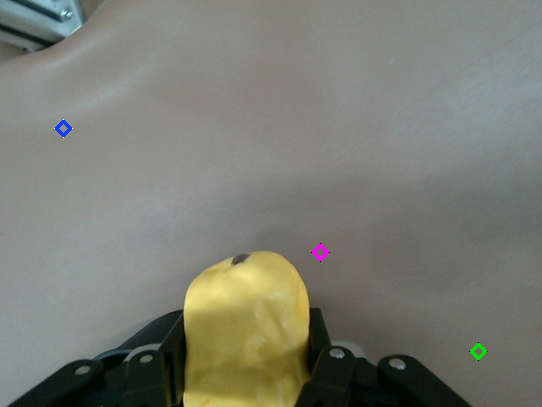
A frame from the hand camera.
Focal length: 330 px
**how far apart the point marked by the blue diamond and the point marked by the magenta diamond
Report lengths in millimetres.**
308mm

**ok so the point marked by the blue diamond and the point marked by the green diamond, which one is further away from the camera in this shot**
the point marked by the blue diamond

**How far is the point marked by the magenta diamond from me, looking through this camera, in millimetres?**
297mm

